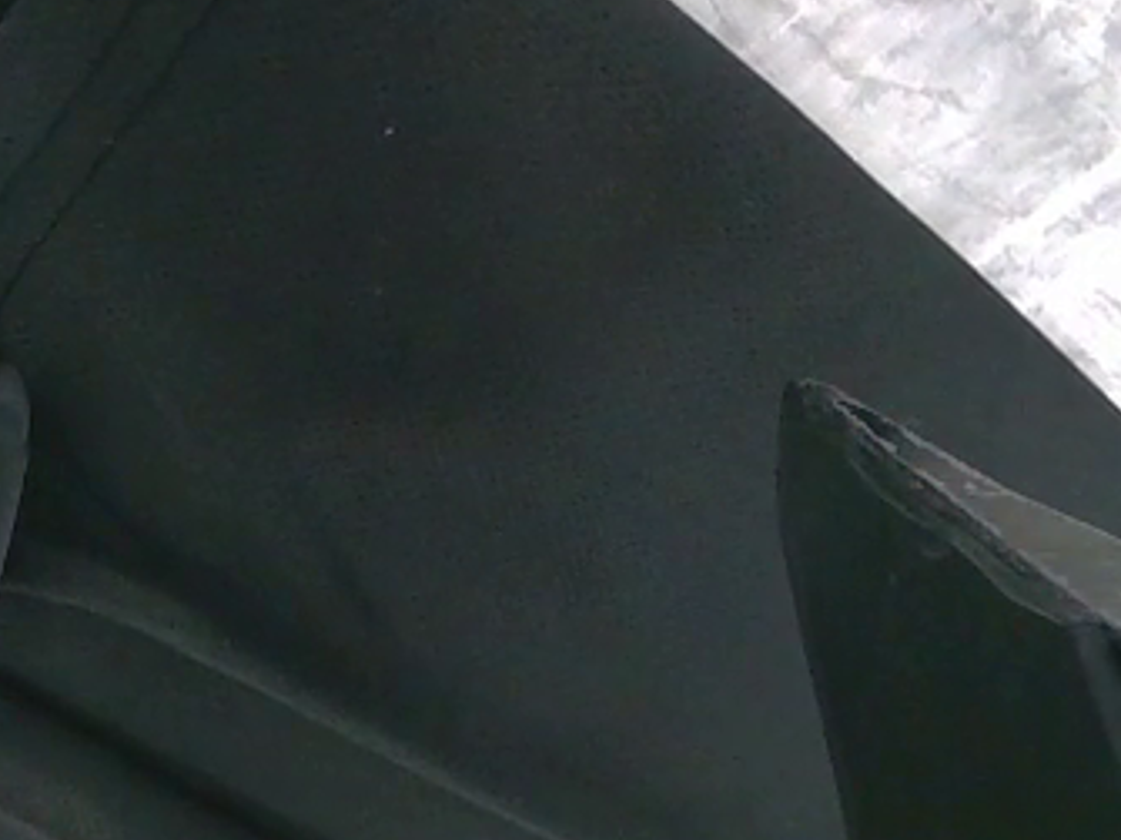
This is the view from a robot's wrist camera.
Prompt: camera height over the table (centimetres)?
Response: The camera is at 14 cm.

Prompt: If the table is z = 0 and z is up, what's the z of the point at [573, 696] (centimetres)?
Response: It's 0 cm up.

